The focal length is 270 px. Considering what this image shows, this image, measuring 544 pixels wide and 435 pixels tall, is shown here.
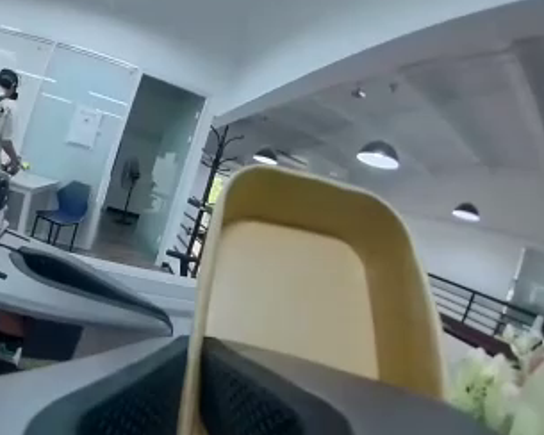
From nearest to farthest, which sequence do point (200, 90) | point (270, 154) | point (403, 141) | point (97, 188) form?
point (97, 188) < point (200, 90) < point (403, 141) < point (270, 154)

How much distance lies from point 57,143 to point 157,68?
1512 mm

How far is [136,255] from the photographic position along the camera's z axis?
318.4 cm

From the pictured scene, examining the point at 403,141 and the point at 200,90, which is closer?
the point at 200,90

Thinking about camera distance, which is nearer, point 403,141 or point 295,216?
point 295,216

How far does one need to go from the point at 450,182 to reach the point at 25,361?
247.57 inches

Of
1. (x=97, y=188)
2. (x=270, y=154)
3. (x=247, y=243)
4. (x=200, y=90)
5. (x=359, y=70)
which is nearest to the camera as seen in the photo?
(x=247, y=243)

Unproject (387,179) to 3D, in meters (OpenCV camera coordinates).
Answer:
(2.641, -0.843, 6.177)

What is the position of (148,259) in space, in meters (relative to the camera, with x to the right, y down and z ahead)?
(-1.572, 0.561, 3.236)

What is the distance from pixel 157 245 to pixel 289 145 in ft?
11.765

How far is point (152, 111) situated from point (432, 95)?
14.025 ft

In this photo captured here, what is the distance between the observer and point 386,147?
10.017 feet

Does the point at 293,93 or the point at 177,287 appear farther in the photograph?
the point at 293,93

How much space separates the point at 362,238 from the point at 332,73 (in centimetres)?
179.5

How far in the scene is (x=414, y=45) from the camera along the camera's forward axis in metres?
1.168

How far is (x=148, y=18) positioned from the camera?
2580mm

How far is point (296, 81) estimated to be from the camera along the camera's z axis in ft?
6.230

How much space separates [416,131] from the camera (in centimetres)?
429.6

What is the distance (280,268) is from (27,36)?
3907 millimetres

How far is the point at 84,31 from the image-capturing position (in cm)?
225.9

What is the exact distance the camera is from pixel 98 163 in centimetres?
268.2

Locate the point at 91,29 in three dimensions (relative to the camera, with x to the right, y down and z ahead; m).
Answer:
(-1.974, -2.257, 2.295)

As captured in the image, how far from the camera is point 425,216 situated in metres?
5.476
